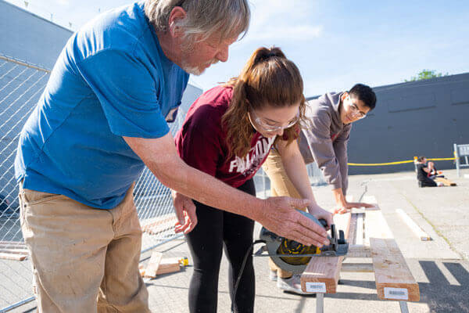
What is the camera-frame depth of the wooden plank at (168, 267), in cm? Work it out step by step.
Opposite edges: (156, 271), (181, 267)
Physical size across the view ~ 27.1 cm
Size in pixels = sqrt((181 - 156)**2 + (271 - 267)**2) = 25 px
Focal length ~ 310 px
Distance = focal length * physical size / size in pixels = 310 * 27.1 / 25 = 336.0 cm
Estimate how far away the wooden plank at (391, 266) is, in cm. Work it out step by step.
Opposite edges: (389, 238), (399, 300)
Physical size across the view ~ 25.6 cm
Size in pixels = sqrt((399 - 389)**2 + (300 - 238)**2) = 63 px
Distance = focal length * physical size / size in pixels = 310 * 25.6 / 63 = 126.0 cm
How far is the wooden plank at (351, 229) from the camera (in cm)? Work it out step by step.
Opposite edges: (354, 213), (350, 244)
Physical size across the view ~ 22.4 cm
Size in pixels = sqrt((354 - 350)**2 + (244 - 213)**2) = 31 px
Distance = focal length * physical size / size in pixels = 310 * 22.4 / 31 = 224.0 cm
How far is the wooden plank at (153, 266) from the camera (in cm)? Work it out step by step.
Opposite edges: (157, 251), (148, 278)
Physical size across the view ~ 29.9 cm
Size in pixels = sqrt((157 - 148)**2 + (278 - 251)**2) = 28 px
Distance = focal length * physical size / size in pixels = 310 * 29.9 / 28 = 331.0 cm
